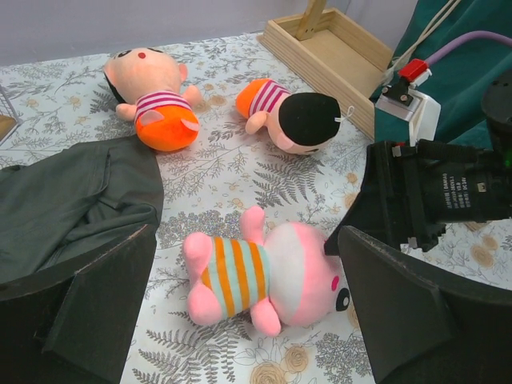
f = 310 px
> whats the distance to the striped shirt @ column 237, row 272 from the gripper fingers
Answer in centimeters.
roughly 17 centimeters
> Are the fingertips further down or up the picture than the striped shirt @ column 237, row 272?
up
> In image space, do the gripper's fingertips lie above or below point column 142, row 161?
below
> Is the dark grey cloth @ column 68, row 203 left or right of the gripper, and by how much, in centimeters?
left by 21 centimeters
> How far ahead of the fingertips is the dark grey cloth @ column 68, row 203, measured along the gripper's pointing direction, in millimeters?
roughly 140 millimeters
